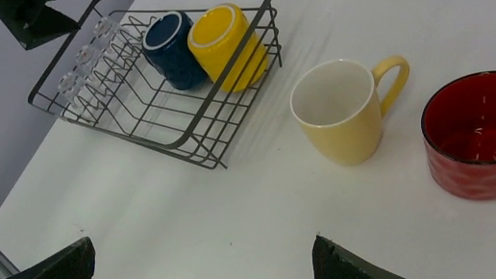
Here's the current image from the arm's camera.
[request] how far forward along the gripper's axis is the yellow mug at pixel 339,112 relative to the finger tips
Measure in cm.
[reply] around 25.7 cm
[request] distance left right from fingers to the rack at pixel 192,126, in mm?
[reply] 12 mm left
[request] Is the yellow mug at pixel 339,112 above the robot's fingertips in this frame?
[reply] yes
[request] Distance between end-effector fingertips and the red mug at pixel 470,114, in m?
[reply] around 0.336 m
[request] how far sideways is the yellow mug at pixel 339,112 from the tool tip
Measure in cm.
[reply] 15.2 cm right
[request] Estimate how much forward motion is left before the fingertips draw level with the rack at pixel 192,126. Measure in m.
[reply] around 0.252 m
